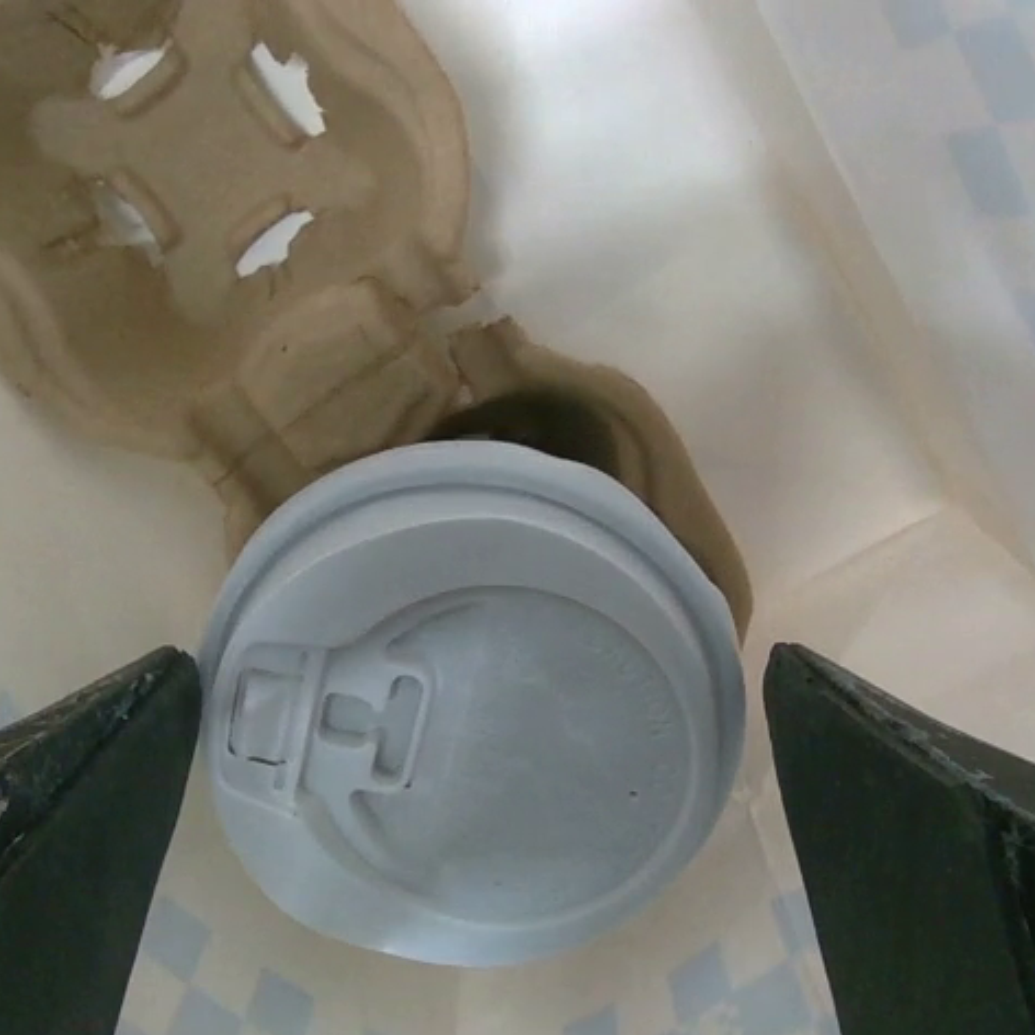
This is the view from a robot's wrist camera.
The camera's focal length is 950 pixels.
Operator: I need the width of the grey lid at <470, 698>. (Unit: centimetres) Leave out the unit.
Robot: 8.1
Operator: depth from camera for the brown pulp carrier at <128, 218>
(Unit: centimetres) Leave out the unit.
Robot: 21.6
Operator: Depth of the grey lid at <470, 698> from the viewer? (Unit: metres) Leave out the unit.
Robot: 0.141
